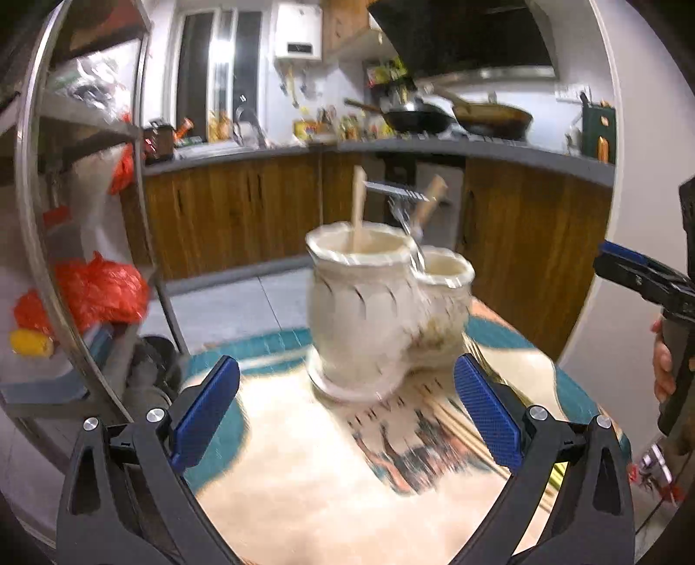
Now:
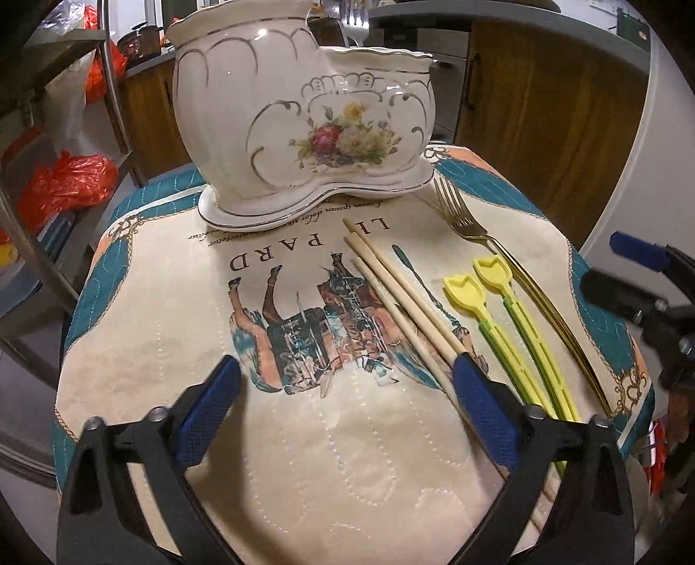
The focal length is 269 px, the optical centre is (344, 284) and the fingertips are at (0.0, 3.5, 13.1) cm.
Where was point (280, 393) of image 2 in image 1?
[413, 494]
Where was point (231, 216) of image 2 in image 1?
[346, 391]
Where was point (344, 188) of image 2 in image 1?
[418, 366]
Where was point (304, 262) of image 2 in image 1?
[401, 418]
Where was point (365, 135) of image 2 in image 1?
[436, 336]
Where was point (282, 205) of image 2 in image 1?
[384, 383]
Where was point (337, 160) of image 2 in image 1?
[418, 351]
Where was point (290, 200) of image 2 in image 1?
[388, 379]
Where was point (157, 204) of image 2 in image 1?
[255, 366]
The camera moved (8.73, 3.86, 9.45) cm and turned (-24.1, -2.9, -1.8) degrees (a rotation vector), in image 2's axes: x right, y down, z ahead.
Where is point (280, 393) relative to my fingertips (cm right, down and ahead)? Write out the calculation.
Same point in image 1: (413, 494)
Lens distortion: too large to triangulate
Depth: about 11.1 cm
Right of the camera: about -2.9 cm
Down from the camera: about 4.9 cm
From the fingertips = (right, down, depth) - fingertips = (-2.9, 4.9, 11.1) - (0.0, 3.5, 13.1) = (-2.9, 1.4, -2.0) cm
Between the fingers? maybe
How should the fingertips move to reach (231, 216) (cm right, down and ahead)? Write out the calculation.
Same point in image 1: (346, 391)
Lens distortion: too large to triangulate
Depth: about 16.0 cm
Right of the camera: about -7.4 cm
Down from the camera: about -4.5 cm
From the fingertips = (right, down, depth) - fingertips = (-7.4, -4.5, 16.0) - (0.0, 3.5, 13.1) = (-7.4, -8.0, 2.9) cm
Between the fingers? no
